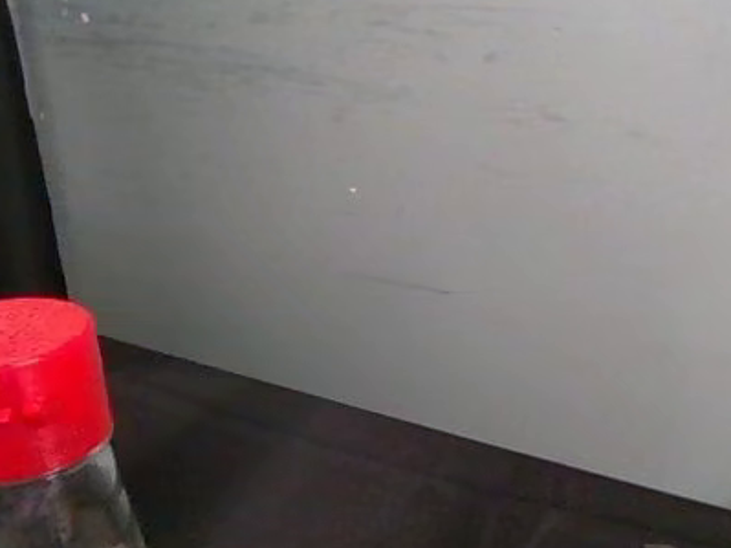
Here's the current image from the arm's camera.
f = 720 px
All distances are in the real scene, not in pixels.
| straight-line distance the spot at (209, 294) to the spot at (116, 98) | 23.7 centimetres. |
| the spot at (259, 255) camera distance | 81.4 centimetres. |
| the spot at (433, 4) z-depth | 63.4 centimetres. |
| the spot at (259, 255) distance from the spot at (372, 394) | 19.8 centimetres. |
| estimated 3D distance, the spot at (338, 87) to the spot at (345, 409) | 37.6 centimetres. |
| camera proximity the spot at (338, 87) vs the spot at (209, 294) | The spot at (338, 87). |
